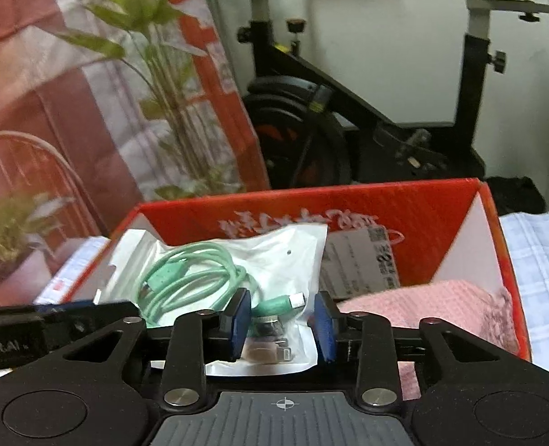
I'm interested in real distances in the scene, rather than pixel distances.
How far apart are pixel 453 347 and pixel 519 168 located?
114.9 centimetres

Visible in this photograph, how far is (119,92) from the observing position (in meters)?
0.603

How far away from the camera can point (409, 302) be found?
176 millimetres

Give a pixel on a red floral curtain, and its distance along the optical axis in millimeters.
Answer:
(27, 62), 430 millimeters

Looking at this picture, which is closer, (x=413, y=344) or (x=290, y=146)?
(x=413, y=344)

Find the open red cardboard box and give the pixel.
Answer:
[445,201]

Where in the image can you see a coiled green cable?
(206, 273)

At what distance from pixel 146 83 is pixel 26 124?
0.929 feet

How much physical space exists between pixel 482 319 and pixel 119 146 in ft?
2.236

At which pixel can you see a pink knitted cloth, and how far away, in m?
[427,305], 0.166 m

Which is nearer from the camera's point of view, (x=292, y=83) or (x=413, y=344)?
(x=413, y=344)

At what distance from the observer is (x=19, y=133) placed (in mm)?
450

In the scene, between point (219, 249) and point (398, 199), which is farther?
point (398, 199)

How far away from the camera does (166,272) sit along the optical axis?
0.613 feet

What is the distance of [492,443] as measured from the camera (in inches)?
1.46

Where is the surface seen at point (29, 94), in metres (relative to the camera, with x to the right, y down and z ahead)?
(-0.439, -0.227, 0.450)

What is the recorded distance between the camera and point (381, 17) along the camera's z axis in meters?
0.859

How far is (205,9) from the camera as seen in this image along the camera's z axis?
72.2 centimetres

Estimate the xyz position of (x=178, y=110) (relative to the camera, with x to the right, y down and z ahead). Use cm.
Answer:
(-22.3, -26.1, 73.1)

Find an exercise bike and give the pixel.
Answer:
(368, 116)

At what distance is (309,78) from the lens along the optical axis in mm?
854

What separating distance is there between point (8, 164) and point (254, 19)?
2.341 ft
